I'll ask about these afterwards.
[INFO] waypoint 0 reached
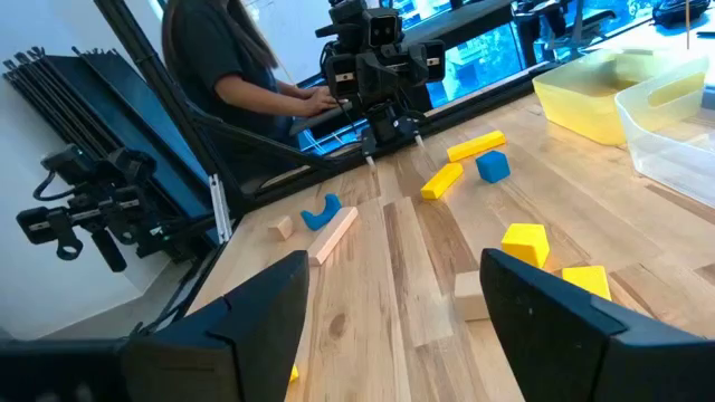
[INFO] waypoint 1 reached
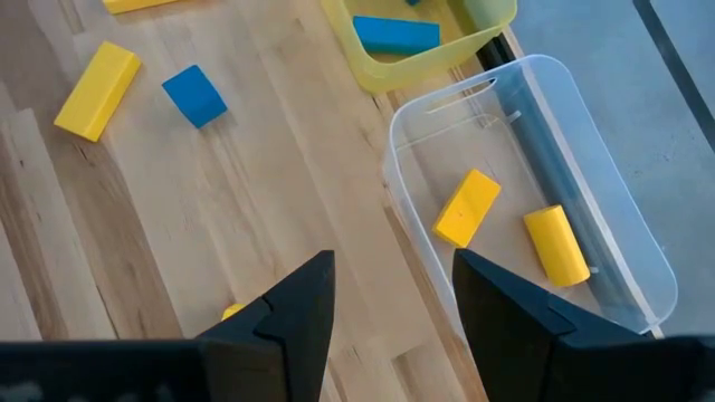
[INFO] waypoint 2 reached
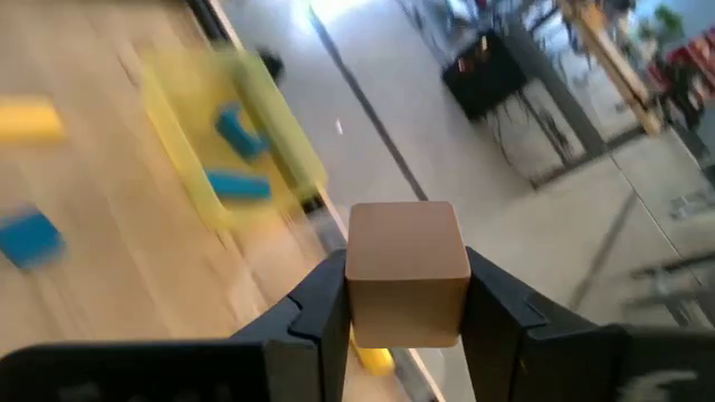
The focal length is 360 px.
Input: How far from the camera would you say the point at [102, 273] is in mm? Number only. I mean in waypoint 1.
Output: 269
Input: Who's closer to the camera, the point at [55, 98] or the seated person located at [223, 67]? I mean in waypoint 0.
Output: seated person located at [223, 67]
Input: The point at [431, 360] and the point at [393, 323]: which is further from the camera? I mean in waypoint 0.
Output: point at [393, 323]
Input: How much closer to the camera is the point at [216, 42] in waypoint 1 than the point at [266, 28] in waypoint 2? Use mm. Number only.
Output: 1625
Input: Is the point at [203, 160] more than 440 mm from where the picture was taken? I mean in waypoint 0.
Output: yes
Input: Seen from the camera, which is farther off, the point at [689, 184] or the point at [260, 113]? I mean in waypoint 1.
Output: point at [689, 184]
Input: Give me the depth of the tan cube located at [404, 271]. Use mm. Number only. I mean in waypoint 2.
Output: 89
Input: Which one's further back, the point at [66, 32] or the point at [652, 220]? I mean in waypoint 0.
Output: point at [66, 32]
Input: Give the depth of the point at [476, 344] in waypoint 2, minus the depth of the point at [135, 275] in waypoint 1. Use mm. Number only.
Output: -192
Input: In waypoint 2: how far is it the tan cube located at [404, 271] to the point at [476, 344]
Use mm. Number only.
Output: 23
